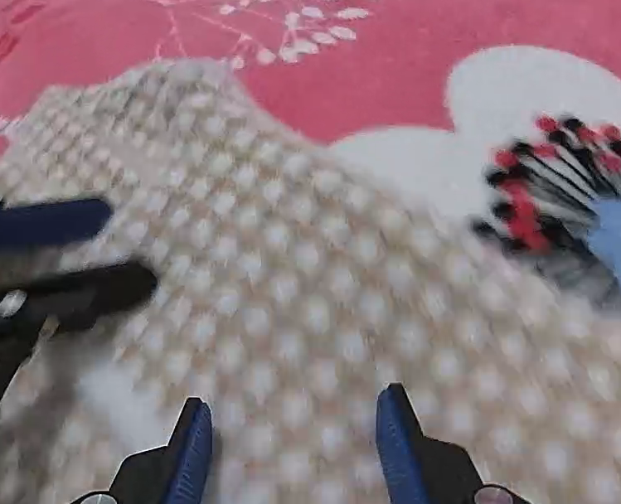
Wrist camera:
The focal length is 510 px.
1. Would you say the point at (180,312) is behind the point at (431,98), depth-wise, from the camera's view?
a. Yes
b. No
b
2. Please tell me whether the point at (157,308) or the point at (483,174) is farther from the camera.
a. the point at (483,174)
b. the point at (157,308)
a
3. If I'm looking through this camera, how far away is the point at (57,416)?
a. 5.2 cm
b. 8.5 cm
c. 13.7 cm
c
